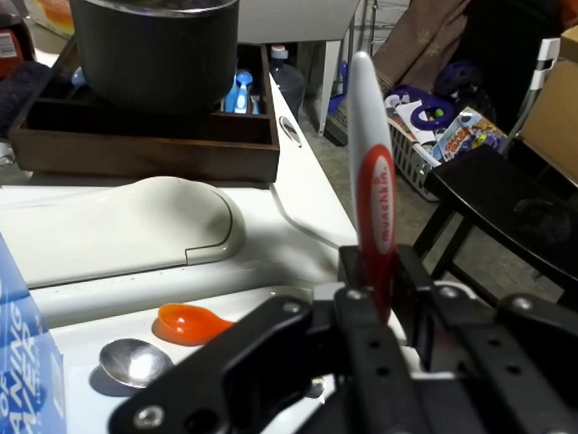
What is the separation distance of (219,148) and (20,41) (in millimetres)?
371

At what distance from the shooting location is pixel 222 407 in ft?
0.287

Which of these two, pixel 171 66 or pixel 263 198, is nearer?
pixel 171 66

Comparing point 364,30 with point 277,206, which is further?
point 364,30

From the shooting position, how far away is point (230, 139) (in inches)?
22.86

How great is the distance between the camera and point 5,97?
0.606m

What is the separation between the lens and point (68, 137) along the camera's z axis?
1.607 feet

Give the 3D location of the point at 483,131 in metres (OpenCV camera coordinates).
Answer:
(0.860, -0.376, 1.963)

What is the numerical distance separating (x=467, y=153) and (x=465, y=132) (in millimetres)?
930

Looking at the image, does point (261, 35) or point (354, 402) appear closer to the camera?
point (354, 402)

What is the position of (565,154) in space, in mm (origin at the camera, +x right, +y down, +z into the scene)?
(1008, -228, 1613)

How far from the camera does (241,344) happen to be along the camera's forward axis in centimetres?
10.4

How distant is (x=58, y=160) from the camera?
0.508 meters

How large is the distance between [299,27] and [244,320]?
2.026m

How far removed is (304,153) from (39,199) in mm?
394

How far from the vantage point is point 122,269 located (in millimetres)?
430

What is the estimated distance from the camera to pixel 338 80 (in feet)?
8.440

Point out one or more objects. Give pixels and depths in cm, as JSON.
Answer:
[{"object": "wooden tray", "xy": [148, 150], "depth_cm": 51.4}, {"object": "pot", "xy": [153, 53], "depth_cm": 47.6}]
